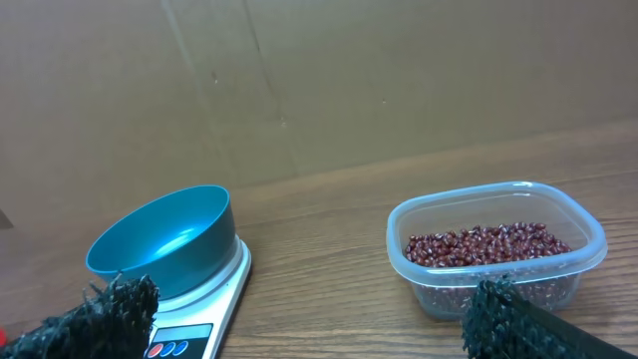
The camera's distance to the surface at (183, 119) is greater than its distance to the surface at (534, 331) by 57.6 cm.
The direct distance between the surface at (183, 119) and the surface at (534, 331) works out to 67.2 cm.
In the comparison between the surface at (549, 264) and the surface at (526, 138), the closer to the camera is the surface at (549, 264).
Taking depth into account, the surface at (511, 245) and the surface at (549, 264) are 6.4 cm apart.
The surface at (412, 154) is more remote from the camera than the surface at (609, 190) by 22.3 cm.
